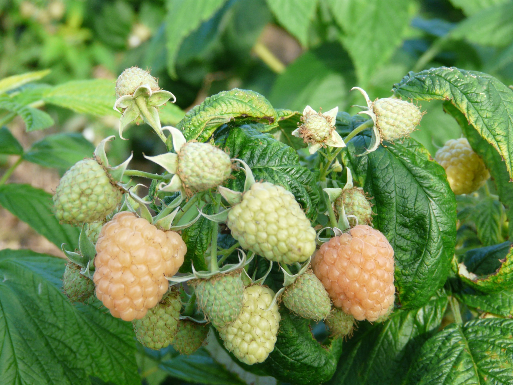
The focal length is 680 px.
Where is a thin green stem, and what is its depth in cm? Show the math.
Position in the image: (214, 238)
Opposite edges: (212, 272), (217, 194)
Apparent size = √((217 - 212)² + (272 - 194)²) = 78 px
Real size ≈ 2.0 cm
Depth = focal length · real size / apparent size = 680 · 2.0 / 78 = 17.4 cm
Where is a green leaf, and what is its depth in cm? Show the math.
Position in the image: (408, 212)
Opposite edges: (385, 142), (434, 292)
Apparent size = √((434 - 385)² + (292 - 142)²) = 158 px
Real size ≈ 4.4 cm
Depth = focal length · real size / apparent size = 680 · 4.4 / 158 = 18.9 cm
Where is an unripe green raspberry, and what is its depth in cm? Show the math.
Position in the image: (272, 225)
Opposite edges: (242, 201), (311, 254)
Apparent size = √((311 - 242)² + (254 - 201)²) = 87 px
Real size ≈ 2.0 cm
Depth = focal length · real size / apparent size = 680 · 2.0 / 87 = 15.6 cm
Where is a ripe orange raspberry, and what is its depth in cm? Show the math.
Position in the image: (135, 265)
Opposite edges: (120, 317), (147, 221)
Apparent size = √((147 - 120)² + (317 - 221)²) = 100 px
Real size ≈ 2.4 cm
Depth = focal length · real size / apparent size = 680 · 2.4 / 100 = 16.3 cm
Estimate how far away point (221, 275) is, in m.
0.167
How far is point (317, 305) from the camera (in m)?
0.169
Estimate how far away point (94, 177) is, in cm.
16.0
